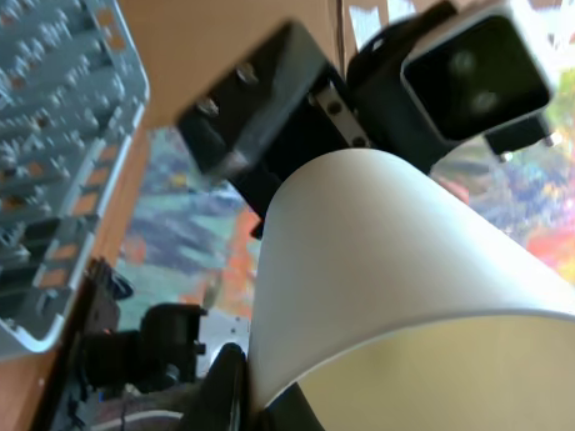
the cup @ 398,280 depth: 8 centimeters
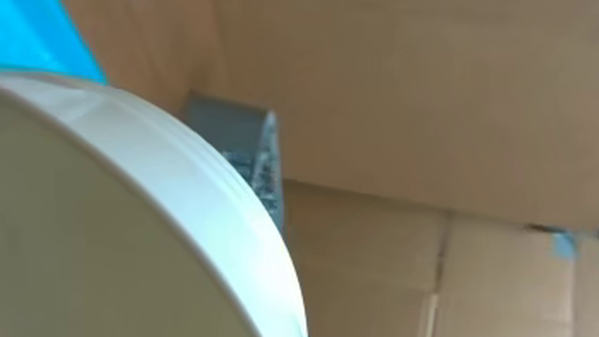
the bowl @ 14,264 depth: 12 centimeters
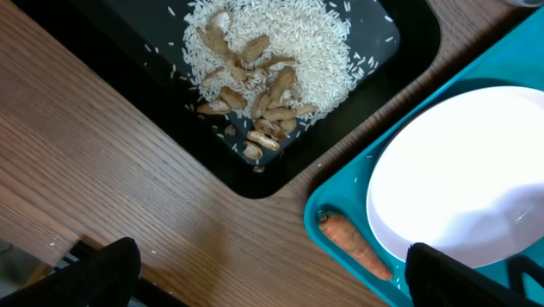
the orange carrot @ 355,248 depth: 27 centimeters
